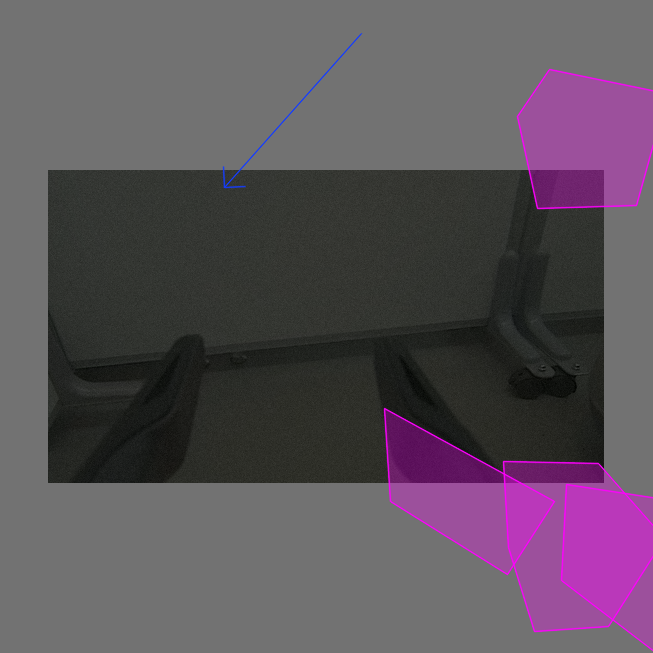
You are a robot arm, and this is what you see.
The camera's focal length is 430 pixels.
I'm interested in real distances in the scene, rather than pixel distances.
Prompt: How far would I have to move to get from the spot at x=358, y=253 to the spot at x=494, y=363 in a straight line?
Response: 15.7 inches.

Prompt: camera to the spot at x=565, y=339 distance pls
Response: 41.9 inches.

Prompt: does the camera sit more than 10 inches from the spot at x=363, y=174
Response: Yes.

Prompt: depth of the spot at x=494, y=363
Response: 38.7 inches.

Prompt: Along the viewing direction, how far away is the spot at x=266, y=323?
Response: 35.7 inches.

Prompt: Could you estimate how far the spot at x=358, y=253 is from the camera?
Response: 34.1 inches.

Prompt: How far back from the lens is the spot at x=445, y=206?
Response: 33.6 inches.

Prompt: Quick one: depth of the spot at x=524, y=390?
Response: 34.7 inches.

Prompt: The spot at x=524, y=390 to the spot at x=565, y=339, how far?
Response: 10.6 inches.

